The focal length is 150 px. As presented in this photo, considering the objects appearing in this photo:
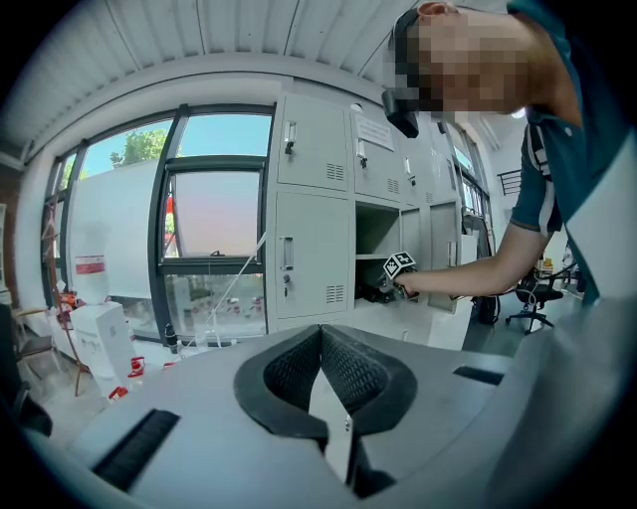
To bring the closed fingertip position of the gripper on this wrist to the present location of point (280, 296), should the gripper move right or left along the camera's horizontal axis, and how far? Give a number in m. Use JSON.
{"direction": "left", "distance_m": 0.160}

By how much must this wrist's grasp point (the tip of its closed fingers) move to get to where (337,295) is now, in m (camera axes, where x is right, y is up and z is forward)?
(0.074, -0.142, 0.530)

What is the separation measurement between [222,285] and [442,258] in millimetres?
1800

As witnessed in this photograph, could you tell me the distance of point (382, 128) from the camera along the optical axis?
2.407 feet

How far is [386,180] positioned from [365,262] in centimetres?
58.7

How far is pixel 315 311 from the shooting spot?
60.6 centimetres

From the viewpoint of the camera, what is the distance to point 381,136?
72.9 cm

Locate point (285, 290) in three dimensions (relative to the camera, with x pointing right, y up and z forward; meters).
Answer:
(-0.132, -0.153, 0.564)

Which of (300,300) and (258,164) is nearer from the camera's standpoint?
(300,300)

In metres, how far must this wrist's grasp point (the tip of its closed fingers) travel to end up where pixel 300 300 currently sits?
0.51

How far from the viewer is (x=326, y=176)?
0.62m

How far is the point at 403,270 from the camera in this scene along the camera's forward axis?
21.55 inches

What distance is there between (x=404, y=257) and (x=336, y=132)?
2.224 ft

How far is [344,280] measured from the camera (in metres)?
0.65

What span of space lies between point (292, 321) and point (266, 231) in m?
0.38

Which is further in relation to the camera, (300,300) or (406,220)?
(406,220)

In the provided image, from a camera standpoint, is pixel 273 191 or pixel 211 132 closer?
pixel 273 191

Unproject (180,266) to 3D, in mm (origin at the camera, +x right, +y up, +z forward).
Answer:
(-1336, -151, 1147)

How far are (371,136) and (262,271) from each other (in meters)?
1.36

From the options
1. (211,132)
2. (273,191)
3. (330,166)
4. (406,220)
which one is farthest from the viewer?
(211,132)

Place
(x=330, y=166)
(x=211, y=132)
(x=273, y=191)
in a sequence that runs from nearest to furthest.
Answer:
(x=273, y=191)
(x=330, y=166)
(x=211, y=132)

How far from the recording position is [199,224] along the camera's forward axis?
135.6 centimetres

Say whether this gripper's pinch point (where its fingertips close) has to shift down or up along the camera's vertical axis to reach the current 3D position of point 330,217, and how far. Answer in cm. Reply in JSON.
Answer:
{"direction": "up", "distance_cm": 19.9}

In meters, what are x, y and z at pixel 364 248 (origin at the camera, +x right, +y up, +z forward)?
(0.350, 0.026, 1.127)

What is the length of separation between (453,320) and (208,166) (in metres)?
2.54

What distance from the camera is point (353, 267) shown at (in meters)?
0.67

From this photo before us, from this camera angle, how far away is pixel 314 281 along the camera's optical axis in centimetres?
60.5
